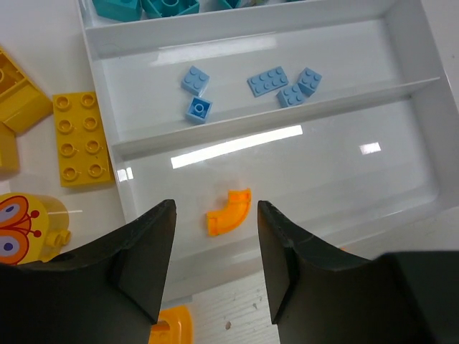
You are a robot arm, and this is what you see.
Which direction, right or left, must x grow across the image so that the blue cube at [198, 111] gets a larger x than the blue brick at [273, 79]?
A) left B) right
-> A
If we keep only the pixel columns to the left of the blue cube at [198, 111]'s center, is the blue brick at [273, 79]'s center kept?
A) yes B) no
-> B
